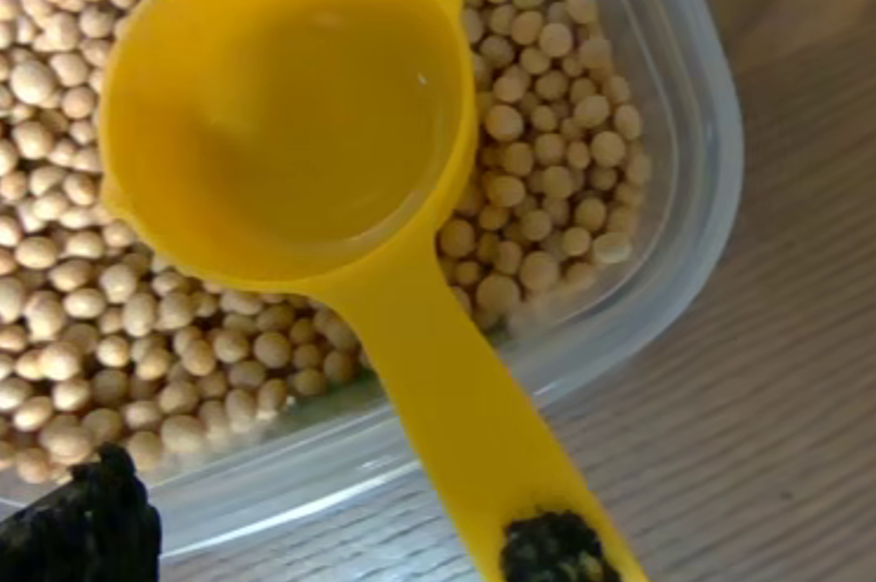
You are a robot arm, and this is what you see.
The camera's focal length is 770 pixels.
In the wrist camera image, the vertical offset of the yellow scoop from the gripper's pointing line is 32 mm up.
In the left-right direction, the yellow scoop is displaced from the claw by 42 mm left.
The fingertips would draw level with the yellow scoop after a forward move of 73 mm.
